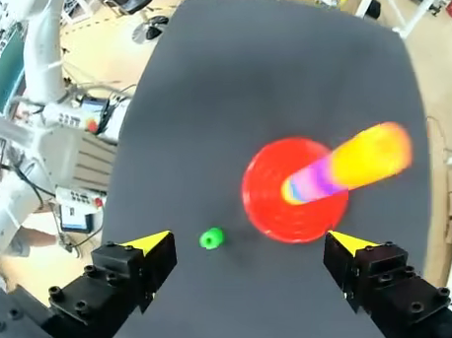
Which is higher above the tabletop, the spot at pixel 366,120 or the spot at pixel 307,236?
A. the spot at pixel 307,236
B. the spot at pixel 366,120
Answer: A
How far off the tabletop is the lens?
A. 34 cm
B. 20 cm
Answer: A
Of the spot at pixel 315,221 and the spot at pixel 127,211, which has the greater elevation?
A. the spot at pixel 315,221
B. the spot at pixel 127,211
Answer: A
